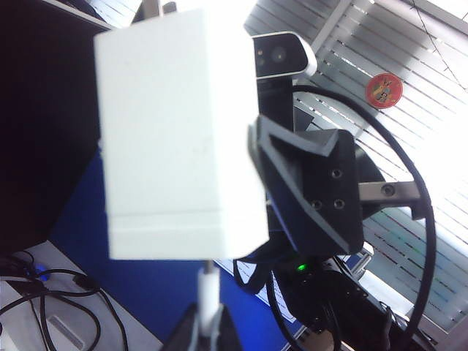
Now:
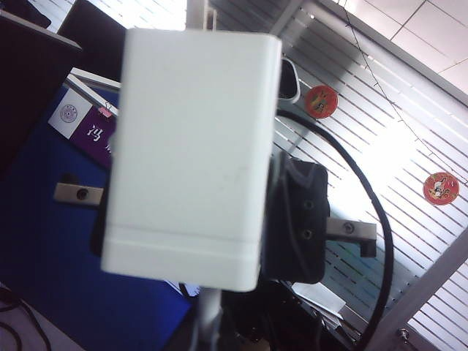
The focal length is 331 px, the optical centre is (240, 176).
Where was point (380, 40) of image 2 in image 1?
[452, 21]
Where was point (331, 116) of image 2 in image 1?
[395, 105]
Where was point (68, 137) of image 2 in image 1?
hidden
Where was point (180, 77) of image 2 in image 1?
moved
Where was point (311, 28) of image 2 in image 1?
[371, 14]
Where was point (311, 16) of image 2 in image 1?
[371, 1]
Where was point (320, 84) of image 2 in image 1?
[383, 72]
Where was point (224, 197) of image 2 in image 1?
moved
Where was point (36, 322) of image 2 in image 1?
[112, 307]
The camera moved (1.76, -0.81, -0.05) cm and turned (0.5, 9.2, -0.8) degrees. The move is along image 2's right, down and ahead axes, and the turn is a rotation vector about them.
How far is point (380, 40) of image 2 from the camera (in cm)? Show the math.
In image 1: (452, 21)
Lens distortion: small
Corrected for the turn = (452, 21) rotated by (-0.5, -9.2, 0.8) degrees = (385, 39)
Disparity in x = 385 - 380 = 5 px, too small to triangulate
Estimated depth ≈ 170.9 cm
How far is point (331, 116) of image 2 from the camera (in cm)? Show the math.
In image 1: (395, 105)
Lens distortion: small
Corrected for the turn = (395, 105) rotated by (-0.5, -9.2, 0.8) degrees = (335, 114)
Disparity in x = 335 - 331 = 4 px, too small to triangulate
Estimated depth ≈ 180.0 cm
